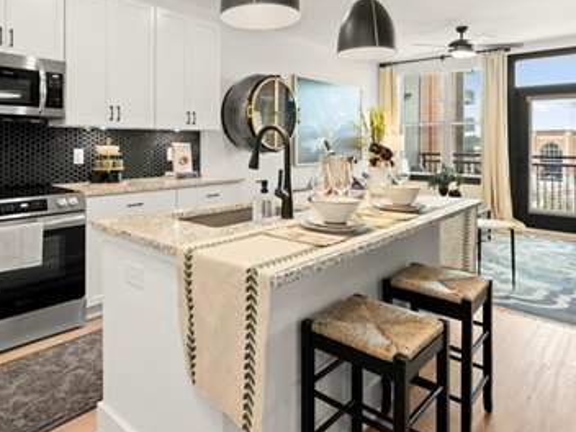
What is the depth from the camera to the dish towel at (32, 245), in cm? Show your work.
Opposite edges: (31, 223), (32, 267)
Physical span across the view ≈ 27.0 cm
Span in pixels = sqrt((32 - 31)^2 + (267 - 223)^2) = 44 px
Focal length ≈ 430 px
Depth = focal length * physical span / span in pixels = 430 * 27.0 / 44 = 263.9 cm
